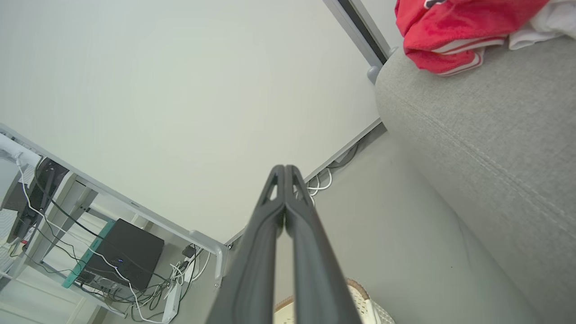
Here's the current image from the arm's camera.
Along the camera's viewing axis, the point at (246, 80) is 0.666 m out.
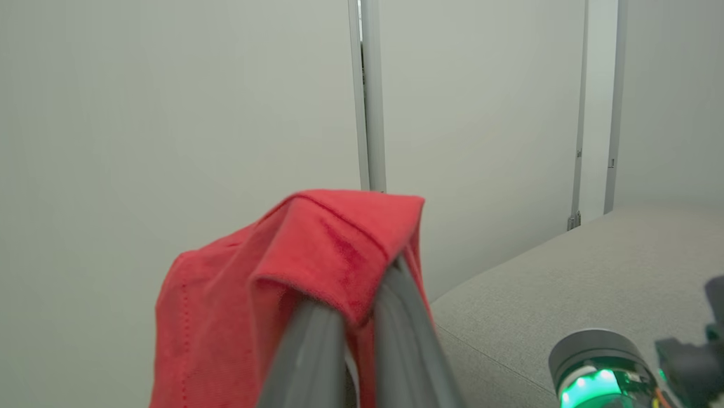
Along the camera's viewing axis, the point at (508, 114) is 1.059 m out.
